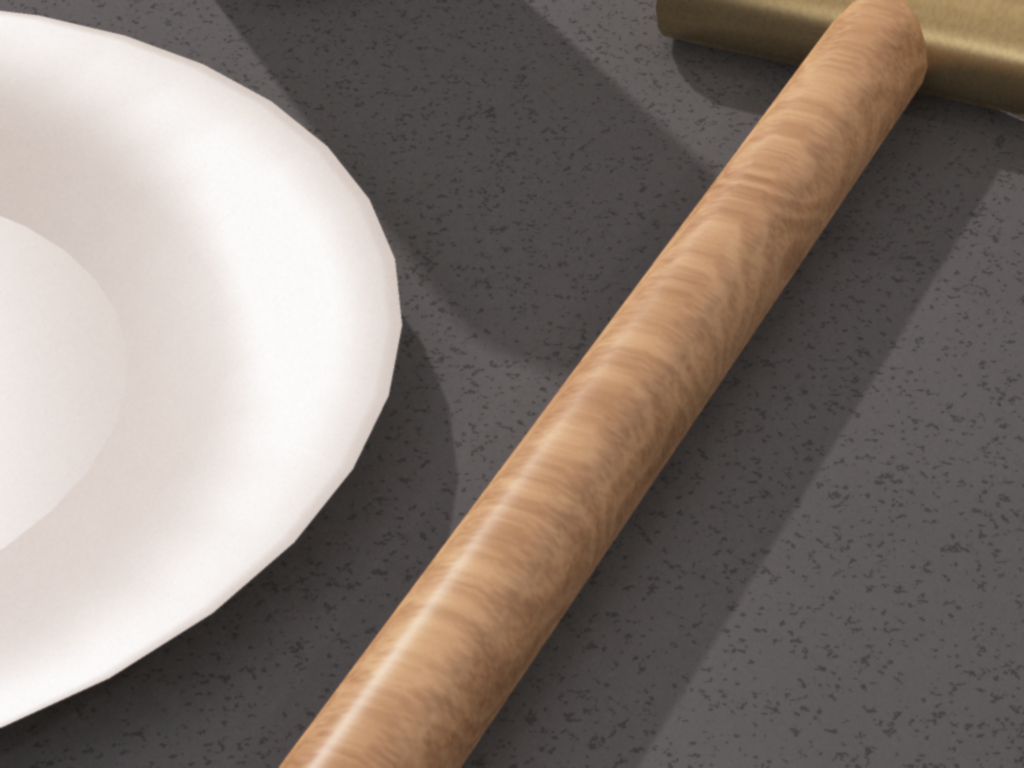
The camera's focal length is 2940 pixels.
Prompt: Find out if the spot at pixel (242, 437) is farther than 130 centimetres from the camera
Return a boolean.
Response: False

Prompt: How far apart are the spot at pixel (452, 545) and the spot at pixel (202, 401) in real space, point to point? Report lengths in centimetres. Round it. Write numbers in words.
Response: Eight centimetres.

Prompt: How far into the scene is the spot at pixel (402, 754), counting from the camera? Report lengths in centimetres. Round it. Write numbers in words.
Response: Forty-eight centimetres.

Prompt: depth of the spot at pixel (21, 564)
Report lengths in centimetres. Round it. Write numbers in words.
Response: Fifty-five centimetres.

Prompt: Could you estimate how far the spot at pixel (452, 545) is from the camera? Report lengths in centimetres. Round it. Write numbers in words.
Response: Fifty-three centimetres.

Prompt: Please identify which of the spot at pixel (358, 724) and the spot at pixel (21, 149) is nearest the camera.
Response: The spot at pixel (358, 724).

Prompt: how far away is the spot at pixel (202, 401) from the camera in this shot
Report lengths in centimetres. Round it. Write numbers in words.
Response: Fifty-eight centimetres.

